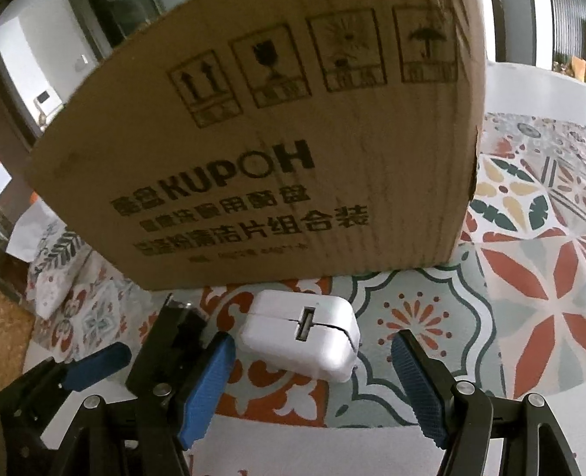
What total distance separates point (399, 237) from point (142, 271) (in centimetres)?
16.7

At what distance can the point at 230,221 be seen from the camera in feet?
0.383

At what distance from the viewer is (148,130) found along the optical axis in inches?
3.13

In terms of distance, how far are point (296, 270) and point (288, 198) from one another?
0.056m

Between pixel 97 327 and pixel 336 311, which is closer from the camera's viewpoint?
pixel 336 311

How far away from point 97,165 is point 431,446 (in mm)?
193

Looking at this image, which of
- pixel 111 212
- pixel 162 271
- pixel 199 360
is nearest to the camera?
pixel 199 360

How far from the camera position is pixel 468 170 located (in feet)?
0.259

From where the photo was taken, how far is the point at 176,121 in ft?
0.252

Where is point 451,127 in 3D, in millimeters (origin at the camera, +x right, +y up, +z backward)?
(48, 36, -67)

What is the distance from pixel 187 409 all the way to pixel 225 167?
81 millimetres

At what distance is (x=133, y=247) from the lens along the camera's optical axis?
0.475 feet

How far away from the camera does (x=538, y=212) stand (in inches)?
5.12

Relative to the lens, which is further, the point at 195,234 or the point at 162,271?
the point at 162,271

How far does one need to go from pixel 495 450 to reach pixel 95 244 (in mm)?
259

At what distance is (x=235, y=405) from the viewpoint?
121mm

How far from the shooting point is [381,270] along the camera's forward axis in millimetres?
141

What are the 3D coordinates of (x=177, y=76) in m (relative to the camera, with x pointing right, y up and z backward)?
(-0.035, 0.049, -0.064)

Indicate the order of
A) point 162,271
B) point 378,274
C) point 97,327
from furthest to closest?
1. point 97,327
2. point 162,271
3. point 378,274

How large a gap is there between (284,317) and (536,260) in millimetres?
153

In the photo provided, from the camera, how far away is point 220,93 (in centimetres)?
6.9

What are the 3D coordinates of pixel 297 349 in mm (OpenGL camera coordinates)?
(1, -39, -89)

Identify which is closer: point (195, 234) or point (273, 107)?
point (273, 107)
